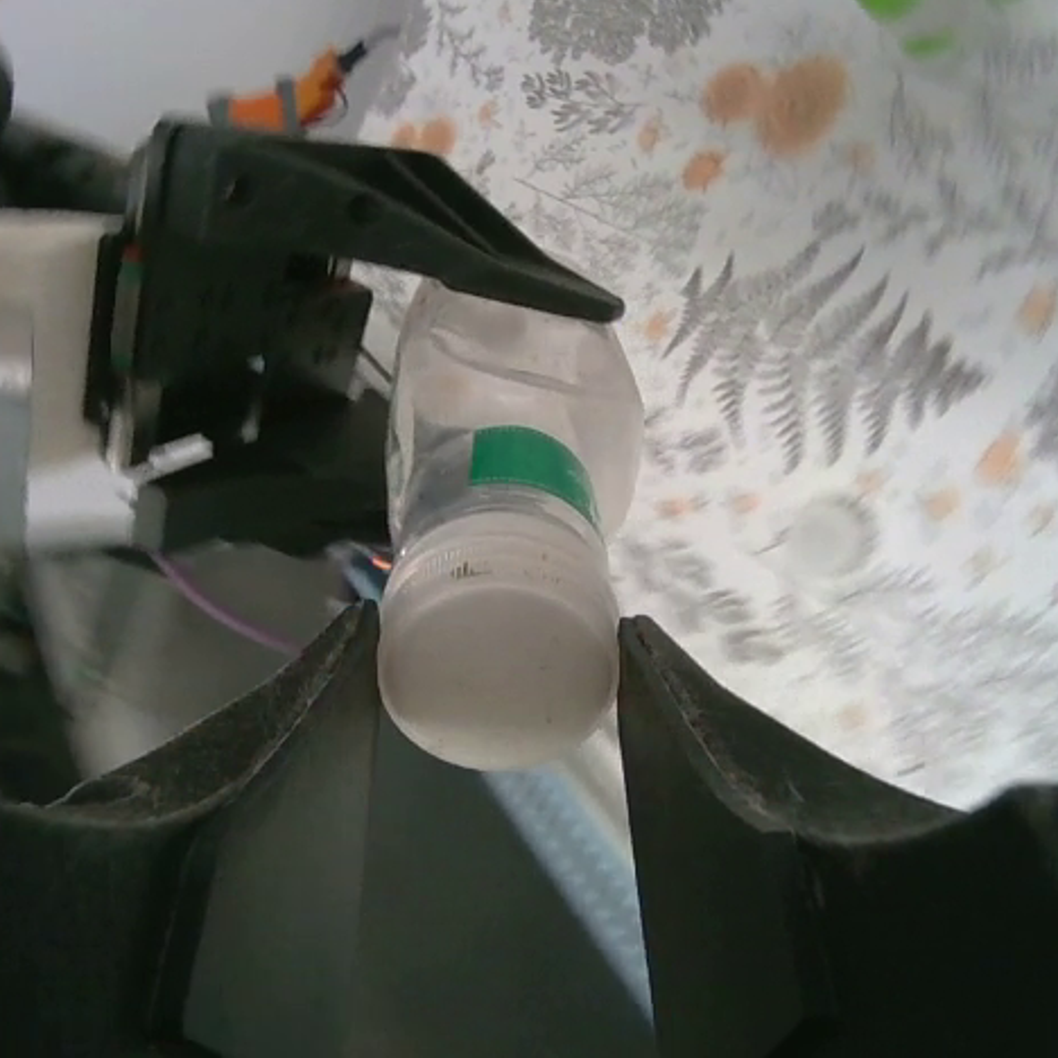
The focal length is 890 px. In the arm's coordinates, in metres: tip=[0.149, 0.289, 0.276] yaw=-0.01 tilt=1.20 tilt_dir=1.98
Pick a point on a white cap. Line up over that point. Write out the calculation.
White cap: at (500, 611)
Where the gripper would land: (1015, 640)
Gap right in the picture ≈ 0.015 m, ignoring height (the point only appears left of the landing spot because of the viewpoint)
Gap up in the picture ≈ 0.001 m
Picture right, in the arm's axes = (cos(yaw), sin(yaw)) = (cos(-0.01), sin(-0.01)) = (1.000, -0.010)
Picture up, in the arm's axes = (-sin(yaw), cos(yaw)) = (0.010, 1.000)
Move = gap right × picture right + gap up × picture up = 0.015 × (1.000, -0.010) + 0.001 × (0.010, 1.000) = (0.015, 0.001) m
New position = tip + move = (0.149, 0.289) + (0.015, 0.001) = (0.164, 0.290) m
Distance to move = √(0.015² + 0.001²) = 0.015 m
Lined up to begin with (within 0.02 m)? 0.015 < 0.02, so yes
